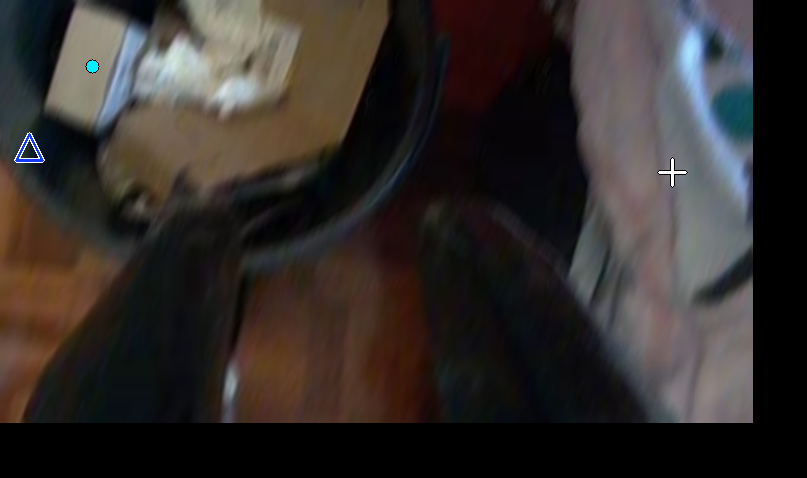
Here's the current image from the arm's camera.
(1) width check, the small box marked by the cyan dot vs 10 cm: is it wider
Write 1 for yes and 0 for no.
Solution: 0
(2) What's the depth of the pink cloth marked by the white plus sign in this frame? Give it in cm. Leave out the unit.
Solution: 30.8
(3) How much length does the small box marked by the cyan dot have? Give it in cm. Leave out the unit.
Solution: 8.2
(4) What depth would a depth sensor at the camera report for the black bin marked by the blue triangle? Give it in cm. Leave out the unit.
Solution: 39.3
